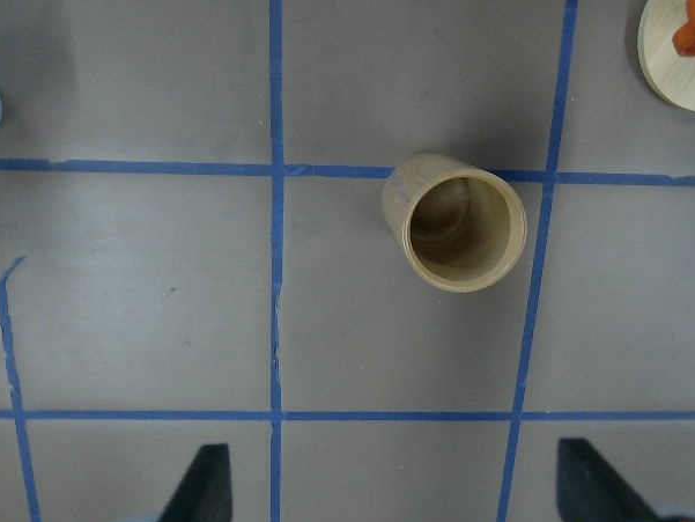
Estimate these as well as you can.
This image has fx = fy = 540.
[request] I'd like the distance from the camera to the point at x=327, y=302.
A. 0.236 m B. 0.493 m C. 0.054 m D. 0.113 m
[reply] B. 0.493 m
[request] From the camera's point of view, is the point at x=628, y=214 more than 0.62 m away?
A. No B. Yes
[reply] A. No
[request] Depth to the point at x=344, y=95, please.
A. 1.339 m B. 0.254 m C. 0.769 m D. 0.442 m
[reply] D. 0.442 m
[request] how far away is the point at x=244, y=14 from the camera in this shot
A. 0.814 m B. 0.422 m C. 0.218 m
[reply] B. 0.422 m
